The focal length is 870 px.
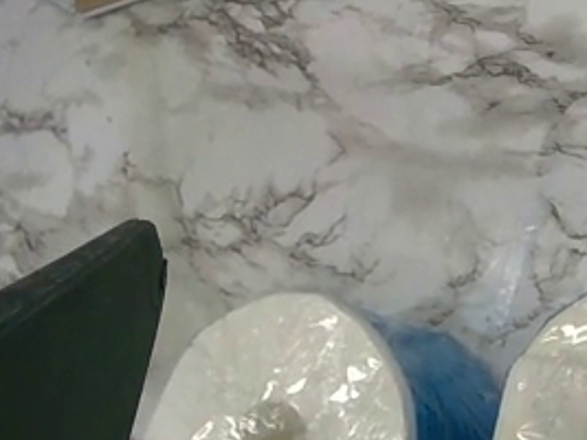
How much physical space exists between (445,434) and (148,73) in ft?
1.117

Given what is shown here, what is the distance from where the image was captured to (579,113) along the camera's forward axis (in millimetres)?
375

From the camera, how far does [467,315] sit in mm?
382

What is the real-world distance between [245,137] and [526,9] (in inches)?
6.80

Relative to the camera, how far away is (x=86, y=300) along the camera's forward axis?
0.124m

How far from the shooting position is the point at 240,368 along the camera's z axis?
0.317 metres

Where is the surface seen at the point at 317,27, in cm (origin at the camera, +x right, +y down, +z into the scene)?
(1.3, -10.8, 48.3)

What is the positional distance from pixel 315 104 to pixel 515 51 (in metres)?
0.116

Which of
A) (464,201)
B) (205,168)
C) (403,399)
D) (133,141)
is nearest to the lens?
(403,399)

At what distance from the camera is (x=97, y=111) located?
0.572 metres

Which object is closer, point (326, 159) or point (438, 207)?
point (438, 207)

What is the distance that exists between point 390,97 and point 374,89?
0.039 feet

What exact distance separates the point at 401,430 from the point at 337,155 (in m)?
0.202

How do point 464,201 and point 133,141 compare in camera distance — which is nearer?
point 464,201

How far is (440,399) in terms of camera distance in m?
0.298

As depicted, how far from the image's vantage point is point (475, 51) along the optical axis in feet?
1.365

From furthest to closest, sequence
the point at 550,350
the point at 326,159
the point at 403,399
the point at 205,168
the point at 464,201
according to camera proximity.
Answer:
the point at 205,168 → the point at 326,159 → the point at 464,201 → the point at 403,399 → the point at 550,350

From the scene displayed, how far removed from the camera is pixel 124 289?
13.7 centimetres

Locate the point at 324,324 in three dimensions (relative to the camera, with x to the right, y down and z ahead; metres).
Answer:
(0.011, 0.035, 0.301)

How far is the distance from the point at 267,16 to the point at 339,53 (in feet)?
0.214

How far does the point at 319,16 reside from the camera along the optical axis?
48.4 centimetres

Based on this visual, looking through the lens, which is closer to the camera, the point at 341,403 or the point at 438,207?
the point at 341,403

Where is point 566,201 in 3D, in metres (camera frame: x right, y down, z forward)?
(0.119, -0.008, 0.368)
